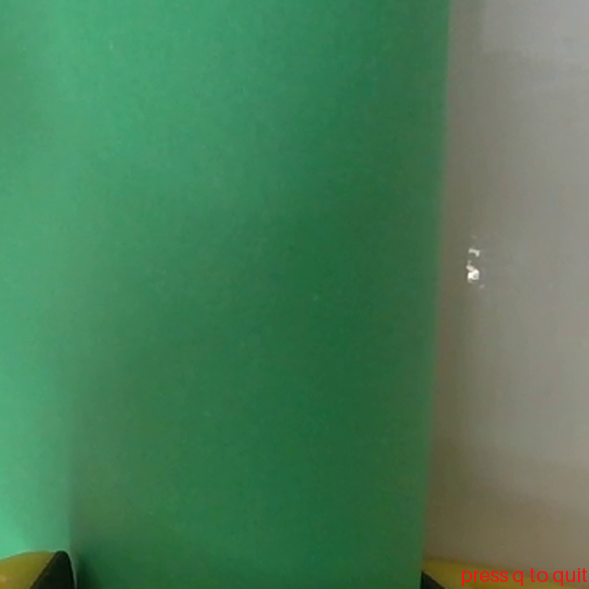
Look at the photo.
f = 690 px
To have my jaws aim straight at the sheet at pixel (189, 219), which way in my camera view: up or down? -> up
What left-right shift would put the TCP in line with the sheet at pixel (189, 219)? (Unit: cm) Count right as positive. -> -0.5
